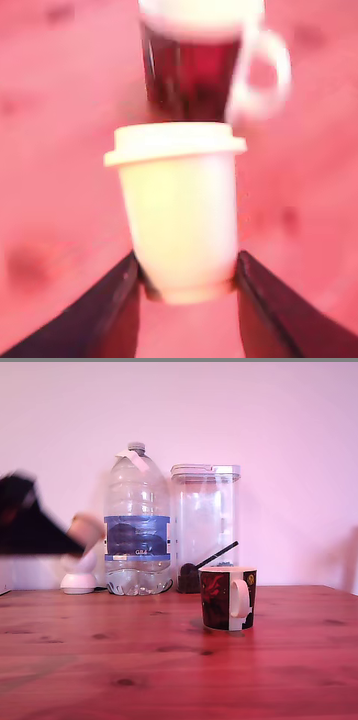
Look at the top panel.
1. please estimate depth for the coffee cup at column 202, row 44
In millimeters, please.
284
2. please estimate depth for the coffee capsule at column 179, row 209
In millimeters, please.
110
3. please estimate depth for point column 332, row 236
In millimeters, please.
281
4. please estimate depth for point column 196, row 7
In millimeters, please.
318
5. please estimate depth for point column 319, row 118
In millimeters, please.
356
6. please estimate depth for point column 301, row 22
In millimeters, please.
458
